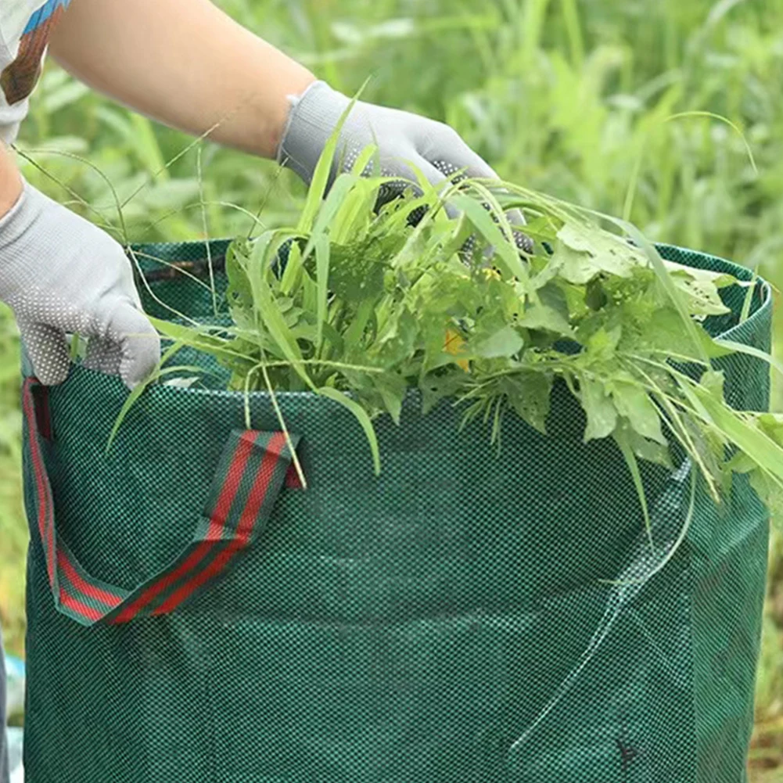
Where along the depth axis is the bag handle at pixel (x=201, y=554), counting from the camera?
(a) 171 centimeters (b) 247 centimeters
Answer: a
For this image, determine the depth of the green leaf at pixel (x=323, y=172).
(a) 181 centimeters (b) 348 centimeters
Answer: a
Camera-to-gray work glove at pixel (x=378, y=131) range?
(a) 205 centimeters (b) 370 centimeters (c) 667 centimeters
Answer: a
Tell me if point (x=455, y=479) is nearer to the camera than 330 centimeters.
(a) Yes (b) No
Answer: a
